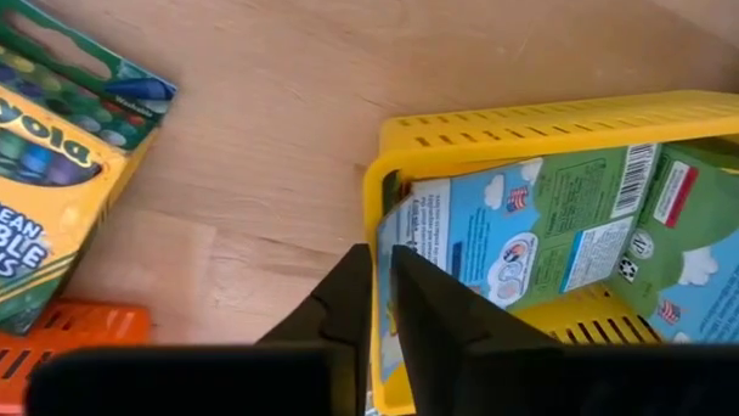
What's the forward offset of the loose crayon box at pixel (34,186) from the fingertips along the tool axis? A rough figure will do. roughly 23 millimetres
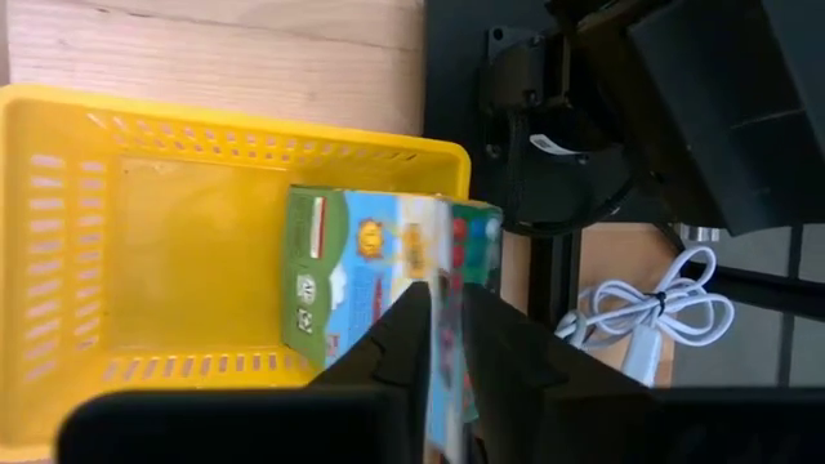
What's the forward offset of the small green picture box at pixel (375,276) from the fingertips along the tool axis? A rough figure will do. roughly 22 millimetres
